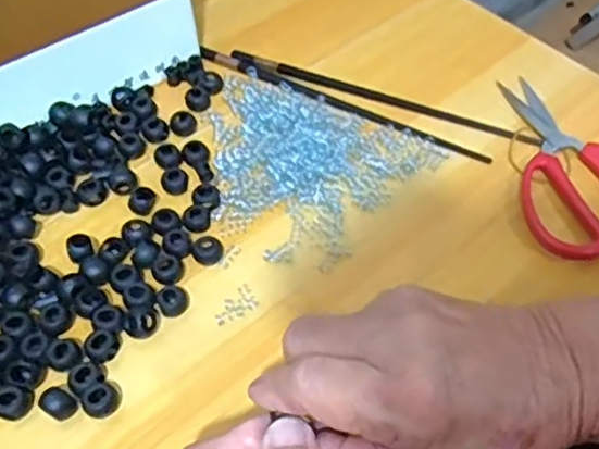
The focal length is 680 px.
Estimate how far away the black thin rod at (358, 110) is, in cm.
48.1
